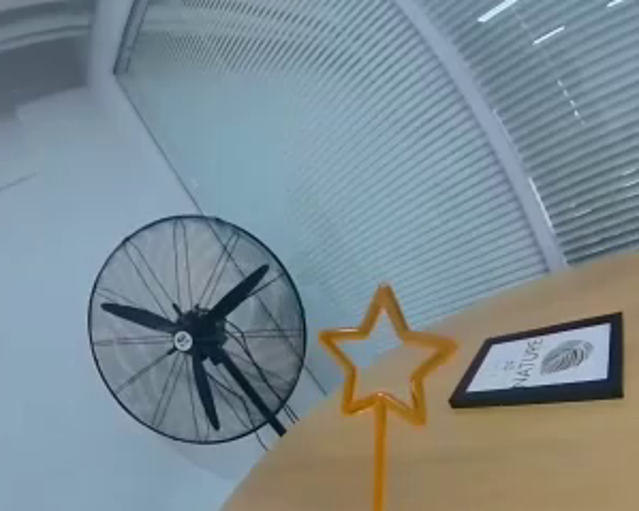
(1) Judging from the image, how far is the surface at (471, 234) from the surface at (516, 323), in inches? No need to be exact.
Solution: 13 in
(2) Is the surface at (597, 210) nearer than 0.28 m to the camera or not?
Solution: No
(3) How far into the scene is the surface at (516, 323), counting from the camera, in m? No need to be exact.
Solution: 0.47 m
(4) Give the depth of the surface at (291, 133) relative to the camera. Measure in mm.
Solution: 1016 mm
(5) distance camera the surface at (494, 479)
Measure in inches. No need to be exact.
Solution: 8 in
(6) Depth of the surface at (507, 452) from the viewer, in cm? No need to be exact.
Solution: 23 cm
